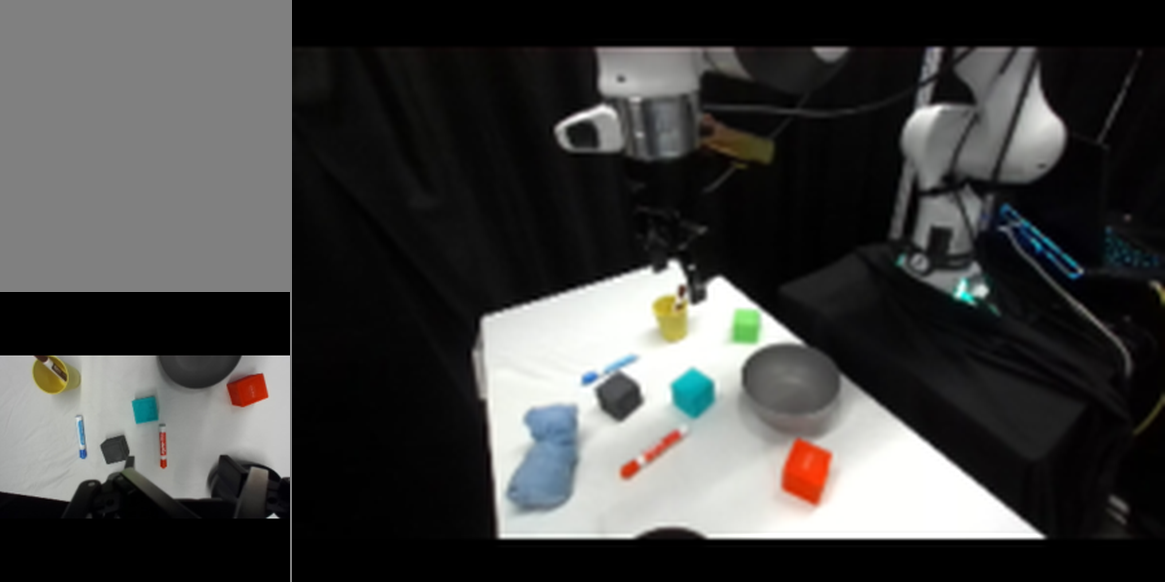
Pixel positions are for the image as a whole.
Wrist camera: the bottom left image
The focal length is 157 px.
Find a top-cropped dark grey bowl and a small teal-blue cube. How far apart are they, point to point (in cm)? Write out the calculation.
Top-cropped dark grey bowl: pixel (197, 370), depth ≈ 38.4 cm
Small teal-blue cube: pixel (145, 409), depth ≈ 37.3 cm
Difference in the image plane ≈ 16.0 cm
Depth difference = 38.4 − 37.3 = 1.1 cm
Distance = √(difference in the image plane² + depth difference²) = √(16.0² + 1.1²) = 16.0 cm
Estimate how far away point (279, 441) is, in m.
0.421
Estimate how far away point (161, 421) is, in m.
0.429
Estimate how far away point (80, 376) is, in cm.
41.0
